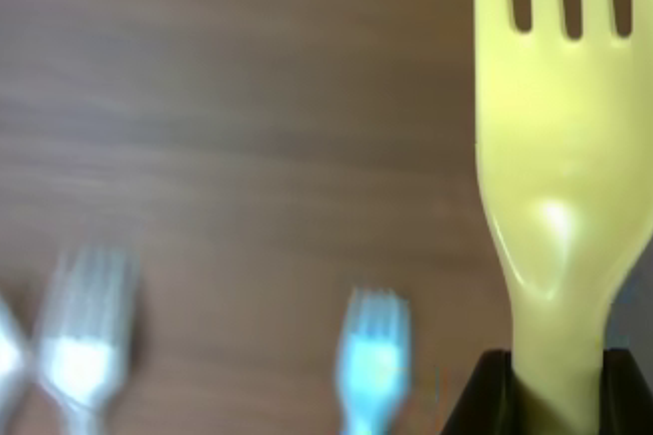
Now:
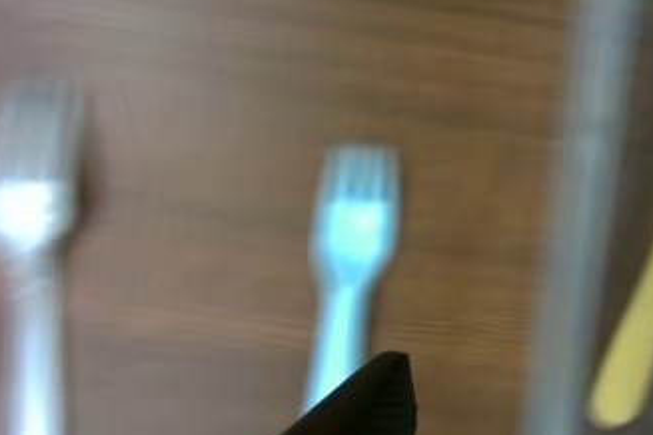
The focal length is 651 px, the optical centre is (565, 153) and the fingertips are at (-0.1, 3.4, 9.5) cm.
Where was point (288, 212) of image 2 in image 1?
[310, 354]
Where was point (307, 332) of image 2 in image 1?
out of view
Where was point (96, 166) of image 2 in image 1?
[145, 321]
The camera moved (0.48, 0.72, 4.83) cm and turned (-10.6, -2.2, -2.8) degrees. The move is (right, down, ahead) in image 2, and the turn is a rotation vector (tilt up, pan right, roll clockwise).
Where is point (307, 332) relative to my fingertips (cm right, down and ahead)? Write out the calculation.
Same point in image 1: out of view, so can't triangulate
Depth by eye ≈ 25.1 cm
Right of the camera = (x - centre x) · depth / focal length = (307 - 565) · 25.1 / 651 = -9.9 cm
Down from the camera = (y - centre y) · depth / focal length = (332 - 153) · 25.1 / 651 = 6.9 cm
From the fingertips = (right, down, depth) - fingertips = (-9.9, 6.9, 25.1) - (-0.1, 3.4, 9.5) = (-9.8, 3.5, 15.6) cm
Is that point where the fingertips would close? no
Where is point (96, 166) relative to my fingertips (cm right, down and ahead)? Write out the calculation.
Same point in image 1: (145, 321)
Lens distortion: small
Corrected for the turn = (145, 321) rotated by (10.6, 2.2, 2.8) degrees = (186, 176)
Parallax in x = 186 - 96 = 90 px
Pixels from centre = 186 - 565 = -379 px
Depth = (focal length · move right - pixels from centre · move ahead) / parallax = (651 · 0.48 - (-379) · 4.83) / 90 = (312.48 - (-1830.57)) / 90 = 2143.05 / 90 = 23.8 cm
Right of the camera ≈ -17.4 cm
Down from the camera ≈ 0.5 cm
From the fingertips = (right, down, depth) - fingertips = (-17.4, 0.5, 23.8) - (-0.1, 3.4, 9.5) = (-17.3, -2.9, 14.3) cm
Is that point where the fingertips would close? no
